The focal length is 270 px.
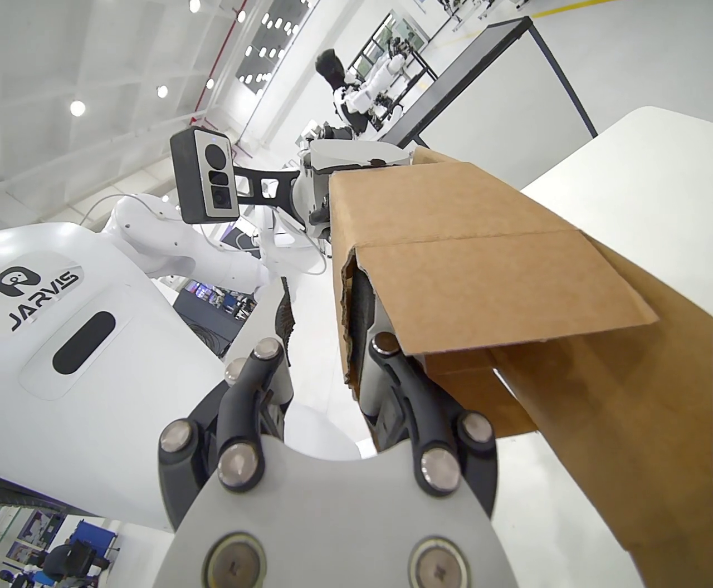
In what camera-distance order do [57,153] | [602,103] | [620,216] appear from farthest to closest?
[57,153] → [602,103] → [620,216]

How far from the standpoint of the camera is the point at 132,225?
0.407 meters

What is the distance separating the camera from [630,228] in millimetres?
358

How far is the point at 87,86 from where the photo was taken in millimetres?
3438

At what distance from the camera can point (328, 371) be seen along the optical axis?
6.669 ft

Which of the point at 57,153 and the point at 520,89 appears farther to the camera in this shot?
the point at 57,153

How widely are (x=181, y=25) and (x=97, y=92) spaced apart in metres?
1.841

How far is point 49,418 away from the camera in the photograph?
20.8 cm

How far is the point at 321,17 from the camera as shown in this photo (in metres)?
5.095

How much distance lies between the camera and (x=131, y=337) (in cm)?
28.6

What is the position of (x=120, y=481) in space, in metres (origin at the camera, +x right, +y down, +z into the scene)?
(-0.210, 0.182, 0.241)

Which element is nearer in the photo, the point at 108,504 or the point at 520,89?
the point at 108,504

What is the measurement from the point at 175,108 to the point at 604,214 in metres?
7.234

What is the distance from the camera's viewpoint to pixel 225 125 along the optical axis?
6351 millimetres

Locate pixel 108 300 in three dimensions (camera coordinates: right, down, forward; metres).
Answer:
(-0.244, 0.013, 0.275)

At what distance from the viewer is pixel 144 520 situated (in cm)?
26.0

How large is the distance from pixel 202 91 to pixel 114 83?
2.270 metres

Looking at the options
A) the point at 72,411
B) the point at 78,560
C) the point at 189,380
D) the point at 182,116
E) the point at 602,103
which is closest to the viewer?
the point at 72,411

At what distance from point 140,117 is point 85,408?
21.471ft

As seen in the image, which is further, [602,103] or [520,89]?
[602,103]

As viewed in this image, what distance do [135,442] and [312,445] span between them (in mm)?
220

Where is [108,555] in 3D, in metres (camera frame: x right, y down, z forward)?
(-3.313, 3.796, 3.425)

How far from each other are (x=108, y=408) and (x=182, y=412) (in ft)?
0.236
